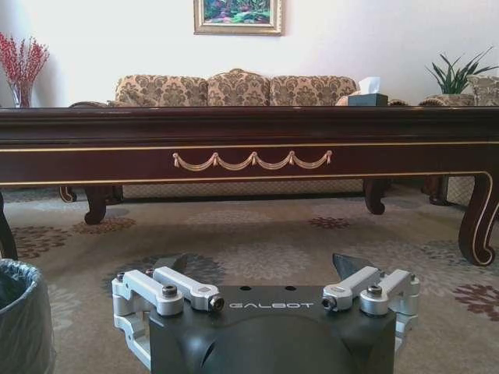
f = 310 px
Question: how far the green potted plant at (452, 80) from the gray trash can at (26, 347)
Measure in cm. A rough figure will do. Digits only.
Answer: 343

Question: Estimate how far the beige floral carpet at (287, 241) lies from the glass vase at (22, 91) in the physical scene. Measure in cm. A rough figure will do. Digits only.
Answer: 260

